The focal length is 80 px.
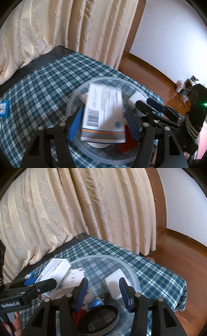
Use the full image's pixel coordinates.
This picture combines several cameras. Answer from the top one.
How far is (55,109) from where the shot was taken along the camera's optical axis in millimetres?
170

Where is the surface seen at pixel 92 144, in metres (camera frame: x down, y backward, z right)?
(0.105, -0.118, -0.021)

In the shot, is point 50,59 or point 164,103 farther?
point 164,103

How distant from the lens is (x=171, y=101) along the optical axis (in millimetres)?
1485

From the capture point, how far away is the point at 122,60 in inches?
85.59

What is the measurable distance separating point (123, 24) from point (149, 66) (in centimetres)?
181.0

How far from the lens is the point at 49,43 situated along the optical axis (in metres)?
0.331

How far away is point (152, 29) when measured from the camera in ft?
4.819

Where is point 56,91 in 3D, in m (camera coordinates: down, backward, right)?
(0.013, -0.202, -0.137)

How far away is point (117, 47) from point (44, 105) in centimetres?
116.9

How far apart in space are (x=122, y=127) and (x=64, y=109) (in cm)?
14.6

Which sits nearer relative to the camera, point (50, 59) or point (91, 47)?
point (50, 59)

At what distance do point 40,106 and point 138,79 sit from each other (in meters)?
1.826

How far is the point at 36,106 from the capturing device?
0.155m

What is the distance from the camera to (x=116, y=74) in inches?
12.34

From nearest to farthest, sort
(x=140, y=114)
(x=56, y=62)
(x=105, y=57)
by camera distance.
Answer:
(x=140, y=114), (x=56, y=62), (x=105, y=57)

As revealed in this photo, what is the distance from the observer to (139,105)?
0.149 meters
